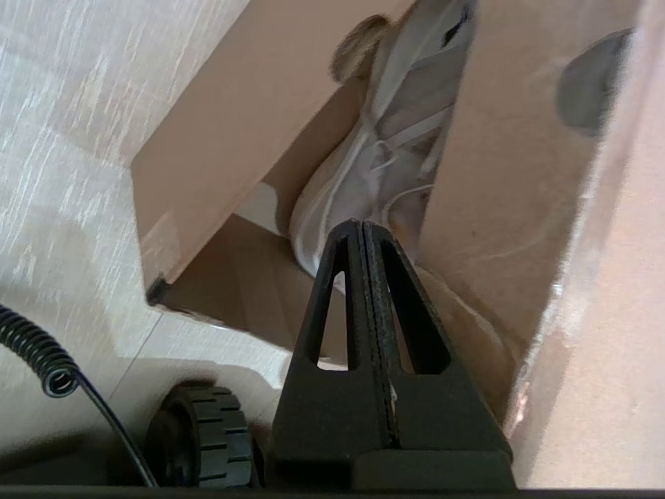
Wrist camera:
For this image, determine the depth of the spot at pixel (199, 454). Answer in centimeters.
40 cm
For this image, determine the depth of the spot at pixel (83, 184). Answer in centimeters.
31 cm
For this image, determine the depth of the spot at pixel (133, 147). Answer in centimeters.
30 cm
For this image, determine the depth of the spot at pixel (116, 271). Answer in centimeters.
37 cm
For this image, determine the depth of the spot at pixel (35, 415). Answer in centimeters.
44 cm
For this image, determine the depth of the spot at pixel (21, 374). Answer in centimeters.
40 cm
